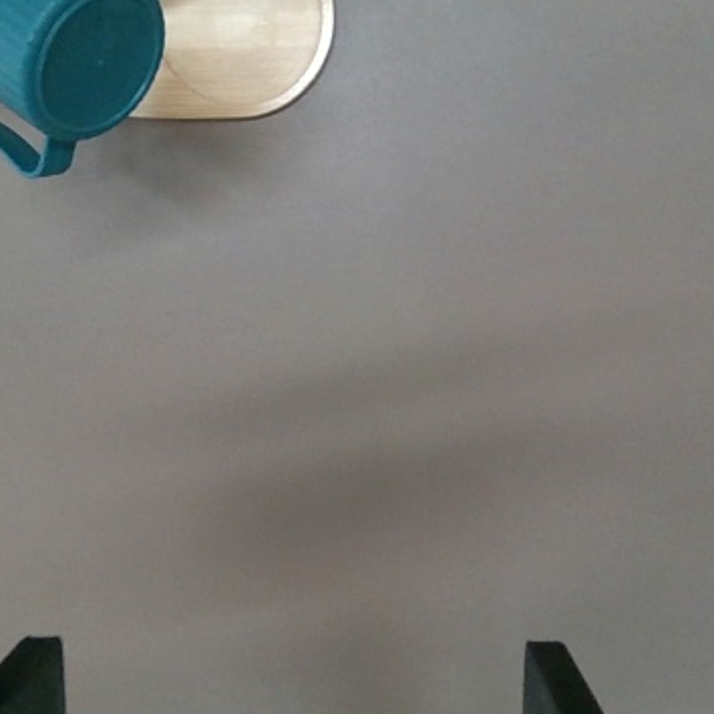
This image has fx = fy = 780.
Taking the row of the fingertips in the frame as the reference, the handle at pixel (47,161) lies above it.
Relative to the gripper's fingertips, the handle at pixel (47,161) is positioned 5.0 inches left, 5.3 inches up and 8.0 inches forward.
